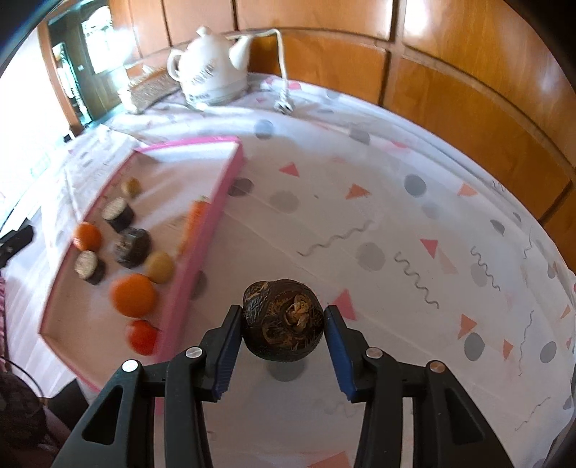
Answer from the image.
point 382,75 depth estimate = 27 cm
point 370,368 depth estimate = 7 cm
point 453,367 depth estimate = 14 cm
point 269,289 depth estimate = 11 cm
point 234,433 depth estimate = 12 cm
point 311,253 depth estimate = 20 cm
